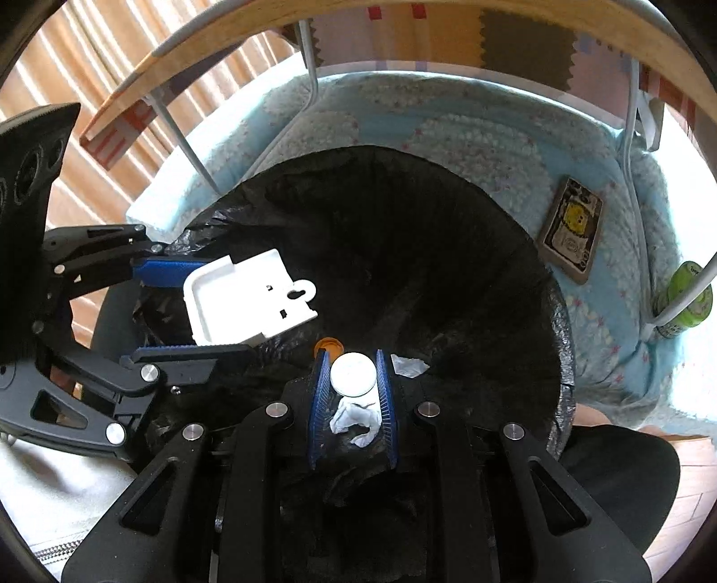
Say whether the white round cap is located less than 20 centimetres from the camera that shot this. Answer yes or no.

Yes

What's the distance from my viewpoint to the spot at pixel x=237, y=283 in centimetres?

14.5 centimetres

Is a blue floral quilt visible? Answer yes or no.

Yes

